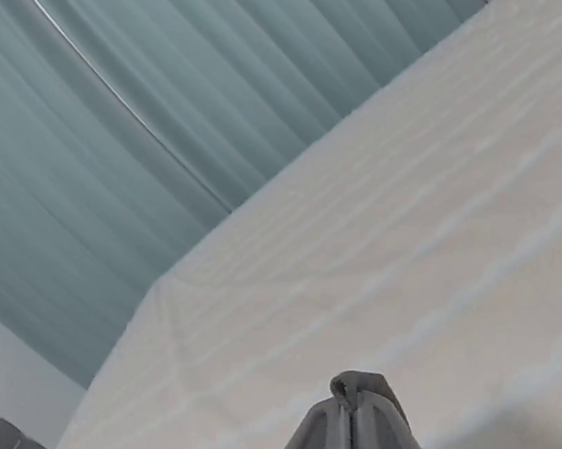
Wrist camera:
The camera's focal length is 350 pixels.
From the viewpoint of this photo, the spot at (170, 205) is 1516 mm away.
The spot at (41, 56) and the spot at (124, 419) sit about 1476 mm from each other.
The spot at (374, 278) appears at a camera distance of 293 mm.
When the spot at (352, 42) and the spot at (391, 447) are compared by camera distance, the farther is the spot at (352, 42).
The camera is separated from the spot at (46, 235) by 1650 mm.
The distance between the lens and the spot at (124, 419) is 492 mm.
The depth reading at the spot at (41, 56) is 1278 mm.
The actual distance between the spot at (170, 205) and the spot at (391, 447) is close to 1538 mm.
